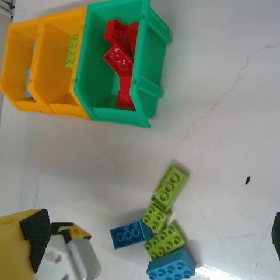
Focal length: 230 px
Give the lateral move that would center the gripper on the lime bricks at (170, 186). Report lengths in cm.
1.5cm to the right
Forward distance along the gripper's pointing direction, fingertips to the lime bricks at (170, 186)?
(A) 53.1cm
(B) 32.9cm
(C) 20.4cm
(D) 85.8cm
C
